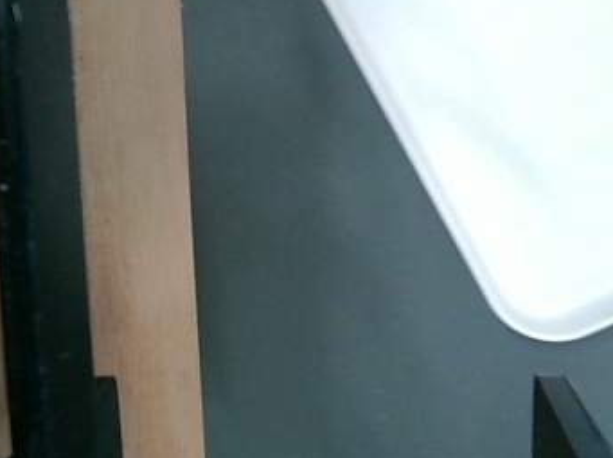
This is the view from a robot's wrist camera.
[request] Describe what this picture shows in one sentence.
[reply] A close view from above shows the corner of a smooth white object, possibly a tray, on a dark grey surface, with a light brown wooden strip along the left and dark gripper tips at the bottom edge.
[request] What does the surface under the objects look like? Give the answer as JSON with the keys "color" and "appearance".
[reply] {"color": "dark grey", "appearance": "flat, plain and mostly even"}
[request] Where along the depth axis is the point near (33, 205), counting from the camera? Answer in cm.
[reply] roughly 10.4 centimeters
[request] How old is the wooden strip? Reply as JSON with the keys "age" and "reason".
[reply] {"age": null, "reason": "The photo doesn't show how old the wooden strip is, so I can't tell."}
